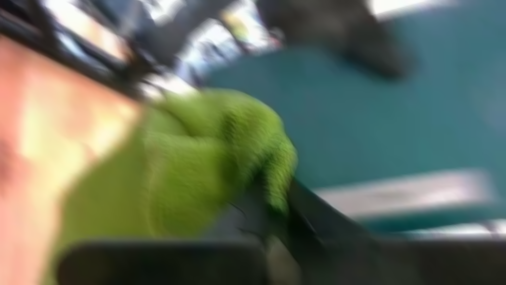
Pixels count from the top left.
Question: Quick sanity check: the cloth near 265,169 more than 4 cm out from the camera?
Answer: yes

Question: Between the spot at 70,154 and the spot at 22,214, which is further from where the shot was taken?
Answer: The spot at 70,154, it's more distant.

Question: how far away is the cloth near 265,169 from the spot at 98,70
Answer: Looks like 46.5 cm.

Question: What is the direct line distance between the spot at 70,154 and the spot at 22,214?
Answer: My estimate is 9.9 cm.

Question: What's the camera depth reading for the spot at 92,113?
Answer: It's roughly 41.1 cm from the lens.

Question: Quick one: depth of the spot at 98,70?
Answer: Estimated at 44.6 cm.

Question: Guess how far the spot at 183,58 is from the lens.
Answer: Roughly 46.5 cm.

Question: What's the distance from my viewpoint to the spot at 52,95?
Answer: Somewhere near 36.1 cm.

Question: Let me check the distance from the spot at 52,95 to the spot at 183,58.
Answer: Approximately 20.8 cm.

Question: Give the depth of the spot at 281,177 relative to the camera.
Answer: Somewhere near 9.1 cm.

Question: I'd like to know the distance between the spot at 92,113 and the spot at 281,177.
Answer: Straight line: 42.1 cm.

